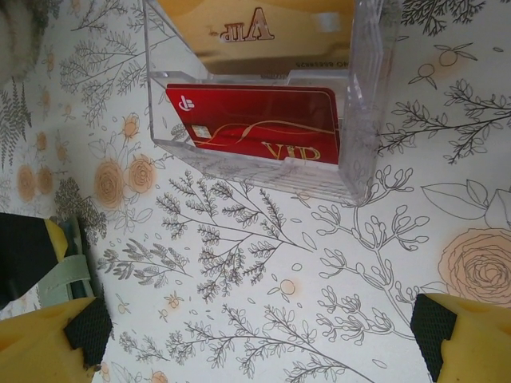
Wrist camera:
[INFO] range to the gold-yellow card at (255, 32) from gripper tips: 4 inches
[INFO] forward reach from the fingertips to the box at (363, 96): 2 inches
[INFO] the box at (363, 96) left-right relation to gripper: Right
[INFO] wrist-cam vertical offset from the tool axis to the box at (363, 96): Up: 2 inches
